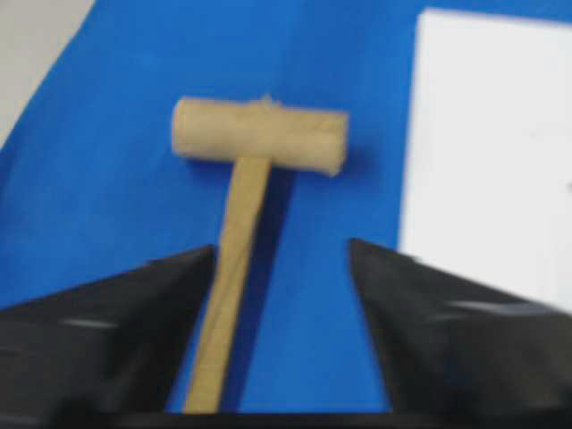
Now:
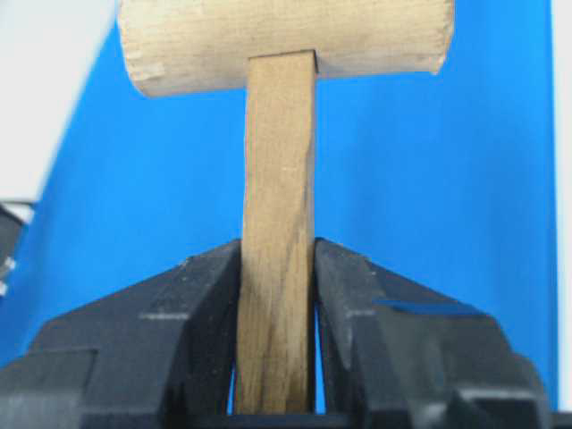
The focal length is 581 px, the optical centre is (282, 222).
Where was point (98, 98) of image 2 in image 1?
[63, 63]
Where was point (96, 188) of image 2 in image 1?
[55, 129]
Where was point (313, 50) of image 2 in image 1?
moved
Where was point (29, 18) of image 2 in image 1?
[9, 0]
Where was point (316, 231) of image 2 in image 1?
hidden
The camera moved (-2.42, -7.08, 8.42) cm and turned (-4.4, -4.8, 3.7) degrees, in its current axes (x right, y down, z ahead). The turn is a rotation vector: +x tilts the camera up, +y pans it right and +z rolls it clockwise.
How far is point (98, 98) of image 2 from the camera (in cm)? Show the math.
In image 1: (63, 63)
Lens distortion: small
Corrected for the turn = (63, 63) rotated by (4.4, 4.8, -3.7) degrees = (102, 32)
Disparity in y = 32 - 98 = -66 px
Pixels from centre = 32 - 222 = -190 px
Depth = (focal length · move down - pixels from centre · move ahead) / disparity = (581 · (-7.08) - (-190) · 8.42) / (-66) = (-4113.48 - (-1599.8)) / (-66) = -2513.68 / (-66) = 38.1 cm
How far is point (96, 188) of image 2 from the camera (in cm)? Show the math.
In image 1: (55, 129)
Lens distortion: small
Corrected for the turn = (55, 129) rotated by (4.4, 4.8, -3.7) degrees = (100, 99)
Disparity in y = 99 - 188 = -89 px
Pixels from centre = 99 - 222 = -123 px
Depth = (focal length · move down - pixels from centre · move ahead) / disparity = (581 · (-7.08) - (-123) · 8.42) / (-89) = (-4113.48 - (-1035.66)) / (-89) = -3077.82 / (-89) = 34.6 cm
